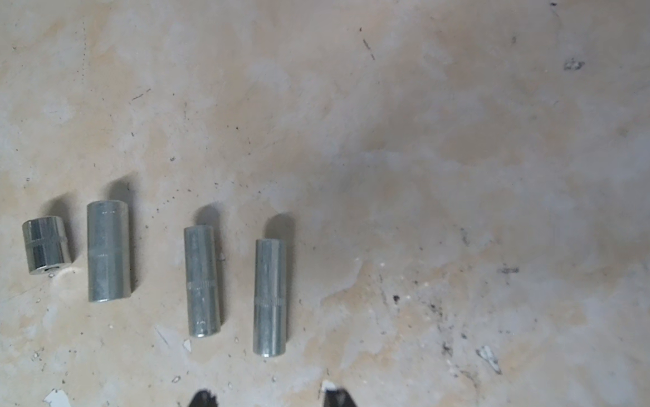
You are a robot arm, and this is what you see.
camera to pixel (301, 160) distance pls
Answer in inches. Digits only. 7.3
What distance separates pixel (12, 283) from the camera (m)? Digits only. 0.187
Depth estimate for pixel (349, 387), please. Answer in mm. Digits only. 173
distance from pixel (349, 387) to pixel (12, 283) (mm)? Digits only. 193
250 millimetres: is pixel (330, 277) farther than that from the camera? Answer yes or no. No.
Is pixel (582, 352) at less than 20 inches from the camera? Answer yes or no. Yes.
